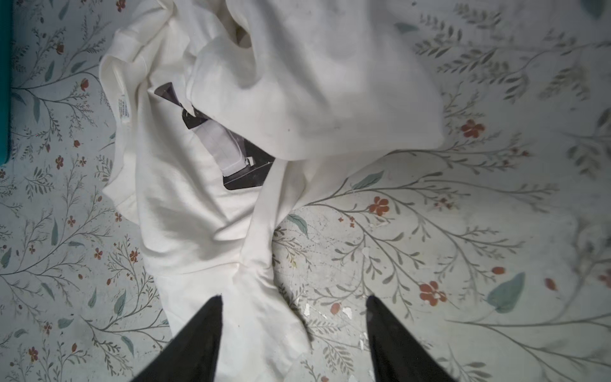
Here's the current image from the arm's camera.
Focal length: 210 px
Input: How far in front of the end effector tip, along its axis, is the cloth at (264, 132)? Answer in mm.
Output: 89 mm ahead.
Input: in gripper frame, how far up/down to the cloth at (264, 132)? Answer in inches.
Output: Shift 2.0 in up.
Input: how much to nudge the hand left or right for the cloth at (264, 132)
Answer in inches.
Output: About 0.7 in left, I think.
